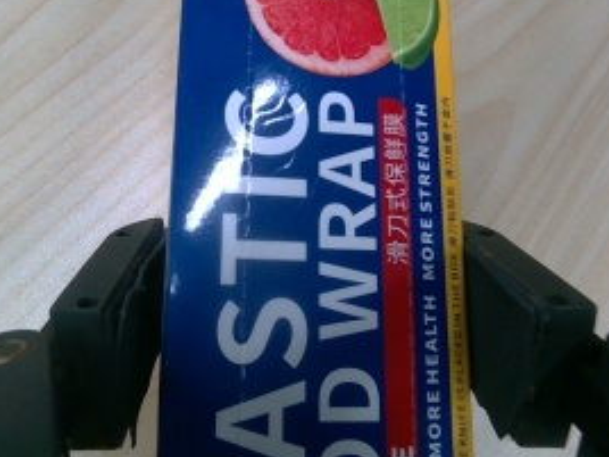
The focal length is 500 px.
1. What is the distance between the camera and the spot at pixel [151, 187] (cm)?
12.7
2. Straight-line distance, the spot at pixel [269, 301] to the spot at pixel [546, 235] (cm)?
12.0
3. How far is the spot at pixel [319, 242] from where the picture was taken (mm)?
68
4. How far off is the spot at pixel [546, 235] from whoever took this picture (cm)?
15.6
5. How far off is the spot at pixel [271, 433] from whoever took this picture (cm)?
6.2
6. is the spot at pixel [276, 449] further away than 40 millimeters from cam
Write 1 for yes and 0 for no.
1
